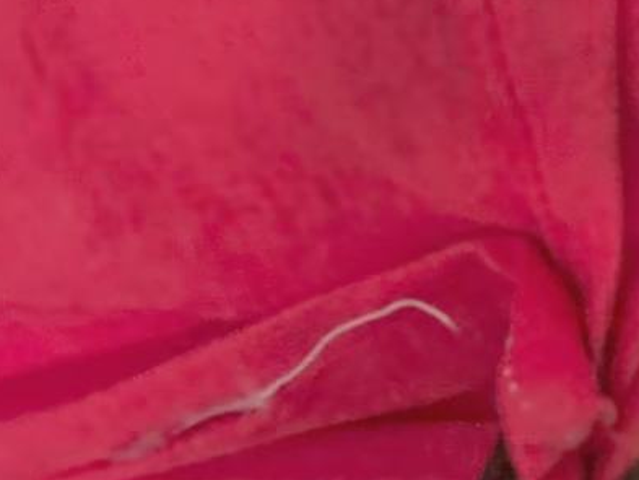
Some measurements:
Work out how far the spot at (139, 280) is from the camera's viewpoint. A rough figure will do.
Around 5 in.
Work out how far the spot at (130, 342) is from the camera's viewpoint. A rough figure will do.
Around 6 in.
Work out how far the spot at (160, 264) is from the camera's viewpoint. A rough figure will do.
Around 5 in.
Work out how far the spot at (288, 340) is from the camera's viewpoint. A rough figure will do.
Around 5 in.
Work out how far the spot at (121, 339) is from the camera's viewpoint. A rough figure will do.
Around 6 in.
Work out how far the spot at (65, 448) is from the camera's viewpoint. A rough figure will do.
Around 6 in.
